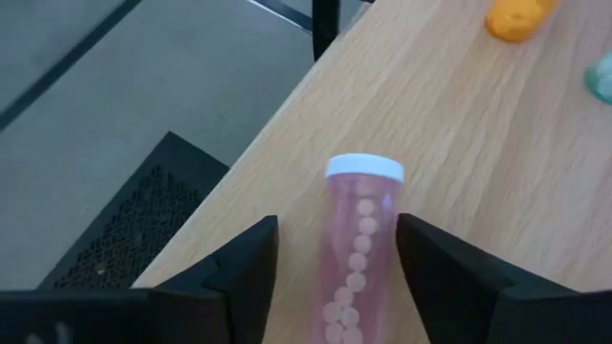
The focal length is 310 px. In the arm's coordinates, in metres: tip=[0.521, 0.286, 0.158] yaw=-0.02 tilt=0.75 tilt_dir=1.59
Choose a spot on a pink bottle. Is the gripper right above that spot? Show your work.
Pink bottle: pixel (360, 243)
Spot straight below the gripper: (337, 229)
Gap right in the picture ≈ 0.007 m
Gap up in the picture ≈ -0.007 m
Picture right, in the arm's axes = (cos(yaw), sin(yaw)) = (cos(-0.02), sin(-0.02)) = (1.000, -0.020)
Picture up, in the arm's axes = (-sin(yaw), cos(yaw)) = (0.020, 1.000)
Move = gap right × picture right + gap up × picture up = 0.007 × (1.000, -0.020) + (-0.007) × (0.020, 1.000) = (0.007, -0.007) m
New position = tip + move = (0.521, 0.286) + (0.007, -0.007) = (0.528, 0.279) m
Length of the move = √(0.007² + (-0.007)²) = 0.010 m
Lined up (within 0.02 m)? 0.010 < 0.02, so yes
